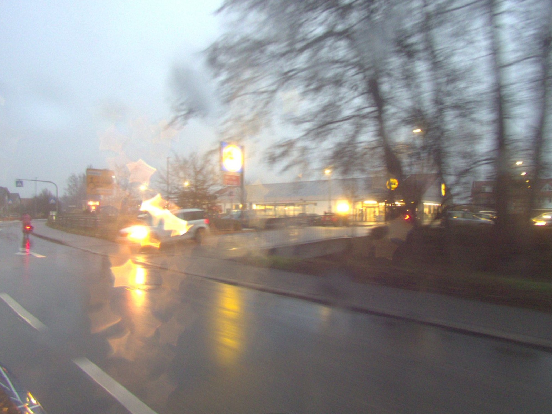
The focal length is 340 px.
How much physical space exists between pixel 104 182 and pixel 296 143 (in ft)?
45.4

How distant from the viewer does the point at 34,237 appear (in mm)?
24302

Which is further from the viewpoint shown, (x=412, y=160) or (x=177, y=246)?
(x=177, y=246)

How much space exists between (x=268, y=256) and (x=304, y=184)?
107 inches

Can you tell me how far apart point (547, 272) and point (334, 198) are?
46.6 metres

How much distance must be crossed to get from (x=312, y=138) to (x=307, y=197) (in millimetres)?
44581

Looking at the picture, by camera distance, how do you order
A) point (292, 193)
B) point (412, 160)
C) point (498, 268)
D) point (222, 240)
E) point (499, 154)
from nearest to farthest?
1. point (498, 268)
2. point (499, 154)
3. point (412, 160)
4. point (292, 193)
5. point (222, 240)

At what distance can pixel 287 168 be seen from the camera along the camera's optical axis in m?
13.6

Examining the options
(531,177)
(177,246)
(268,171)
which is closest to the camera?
(531,177)

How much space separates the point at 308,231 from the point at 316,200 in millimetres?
42930

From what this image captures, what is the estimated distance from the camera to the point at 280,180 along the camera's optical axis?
476 inches

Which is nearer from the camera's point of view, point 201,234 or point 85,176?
point 201,234

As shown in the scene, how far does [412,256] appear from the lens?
9.37 meters

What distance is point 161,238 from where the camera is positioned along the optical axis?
14916 mm

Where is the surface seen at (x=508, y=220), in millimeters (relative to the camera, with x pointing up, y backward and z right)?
(-304, -7824, 5286)

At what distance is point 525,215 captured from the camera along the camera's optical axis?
743 cm

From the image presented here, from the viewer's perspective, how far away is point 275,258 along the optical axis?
10323 millimetres

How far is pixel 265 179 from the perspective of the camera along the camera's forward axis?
11934mm

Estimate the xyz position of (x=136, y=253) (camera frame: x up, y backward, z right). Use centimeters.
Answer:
(-185, -1430, -580)

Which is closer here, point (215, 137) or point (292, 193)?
point (215, 137)

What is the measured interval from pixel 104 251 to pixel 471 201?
555 inches

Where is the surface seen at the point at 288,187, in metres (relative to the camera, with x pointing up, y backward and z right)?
(0.69, -12.19, 0.45)

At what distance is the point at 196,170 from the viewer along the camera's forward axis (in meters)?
26.1
